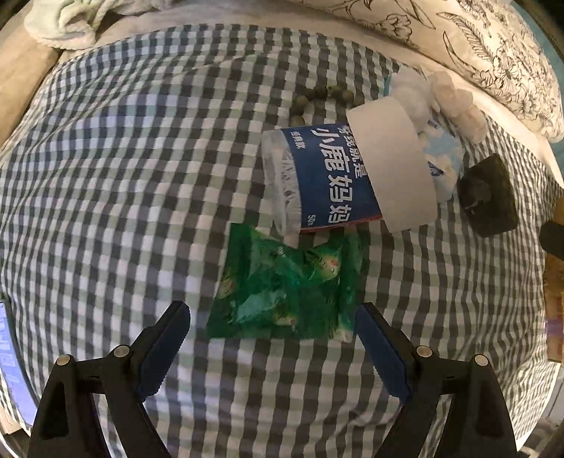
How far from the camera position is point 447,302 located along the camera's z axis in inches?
5.22

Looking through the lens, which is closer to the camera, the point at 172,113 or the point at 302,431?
the point at 302,431

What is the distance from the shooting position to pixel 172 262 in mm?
121

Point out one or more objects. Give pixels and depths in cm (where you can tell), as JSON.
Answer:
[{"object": "tub", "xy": [341, 173], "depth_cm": 9.0}, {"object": "white fluffy toy", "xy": [415, 94], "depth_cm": 13.2}, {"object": "checked cloth", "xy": [113, 173], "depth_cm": 12.9}, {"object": "green packet", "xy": [288, 285], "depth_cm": 10.5}, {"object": "pale blue tissue pack", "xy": [443, 161], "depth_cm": 13.7}, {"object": "phone", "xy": [4, 356]}]

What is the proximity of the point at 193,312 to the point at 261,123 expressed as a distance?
12.8 cm

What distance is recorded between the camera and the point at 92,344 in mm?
100

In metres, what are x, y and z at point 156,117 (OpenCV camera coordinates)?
(-0.093, -0.085, 0.139)

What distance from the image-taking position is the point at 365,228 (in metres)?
0.135

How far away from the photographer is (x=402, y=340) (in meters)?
0.072

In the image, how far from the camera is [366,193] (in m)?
0.094

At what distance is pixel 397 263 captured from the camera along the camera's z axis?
0.134 metres

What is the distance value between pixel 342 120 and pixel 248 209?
0.098 meters

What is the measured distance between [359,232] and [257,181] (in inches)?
2.73

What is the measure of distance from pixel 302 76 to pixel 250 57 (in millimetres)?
45

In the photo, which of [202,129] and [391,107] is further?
[202,129]

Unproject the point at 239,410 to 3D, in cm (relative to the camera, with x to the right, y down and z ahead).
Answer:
(-2.5, 10.8, 10.4)

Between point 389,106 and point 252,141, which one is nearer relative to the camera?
point 389,106

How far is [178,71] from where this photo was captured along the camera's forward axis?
15.1 centimetres
